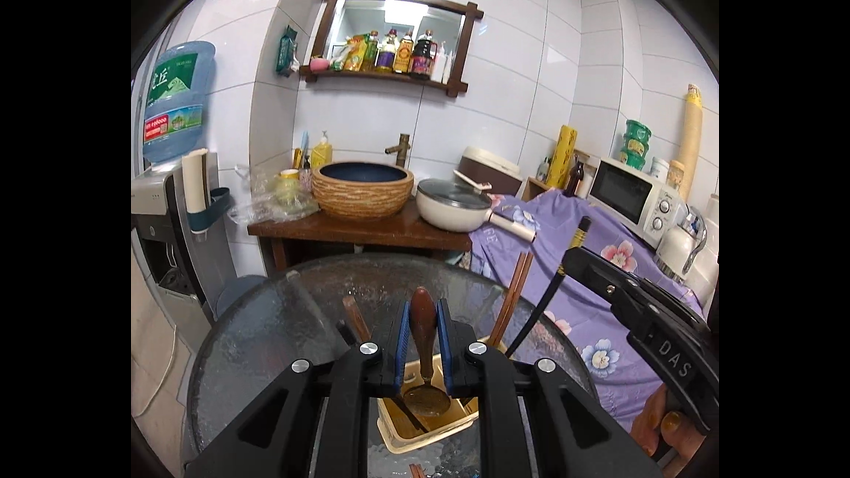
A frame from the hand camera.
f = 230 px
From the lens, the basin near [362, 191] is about 25.8 inches away.
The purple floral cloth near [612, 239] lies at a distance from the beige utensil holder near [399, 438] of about 36.6 inches.
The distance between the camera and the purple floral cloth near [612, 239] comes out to 25.6 inches.
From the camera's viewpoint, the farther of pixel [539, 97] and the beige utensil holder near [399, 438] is pixel [539, 97].
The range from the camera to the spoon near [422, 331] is 4.5 inches.
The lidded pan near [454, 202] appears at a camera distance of 28.6 inches.
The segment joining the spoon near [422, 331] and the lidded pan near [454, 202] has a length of 25.5 inches.
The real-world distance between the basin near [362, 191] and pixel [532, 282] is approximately 25.3 inches.
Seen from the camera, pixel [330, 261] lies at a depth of 21.4 inches.
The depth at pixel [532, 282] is 28.3 inches.
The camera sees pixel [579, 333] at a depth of 22.8 inches.
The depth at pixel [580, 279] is 4.4 inches.
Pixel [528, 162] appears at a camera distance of 44.9 inches.
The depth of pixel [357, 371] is 2.6 inches.
